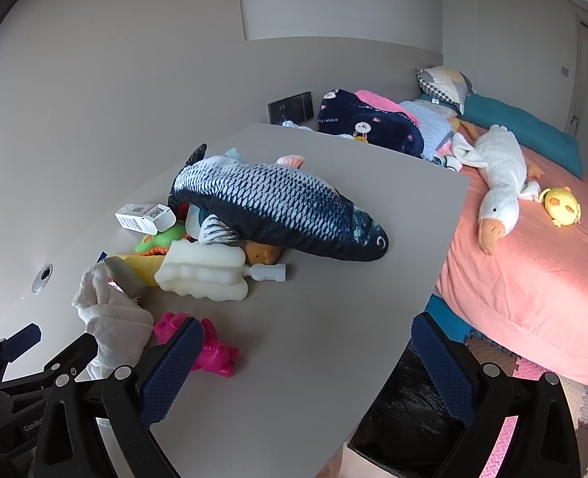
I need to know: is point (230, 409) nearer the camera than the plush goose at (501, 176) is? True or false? True.
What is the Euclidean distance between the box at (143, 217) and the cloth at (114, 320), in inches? 4.5 in.
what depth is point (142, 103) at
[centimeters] 34.8 cm.
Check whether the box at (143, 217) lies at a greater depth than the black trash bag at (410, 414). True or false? False.
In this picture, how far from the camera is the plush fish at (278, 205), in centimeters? 20.1 cm.
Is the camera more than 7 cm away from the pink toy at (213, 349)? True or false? True.
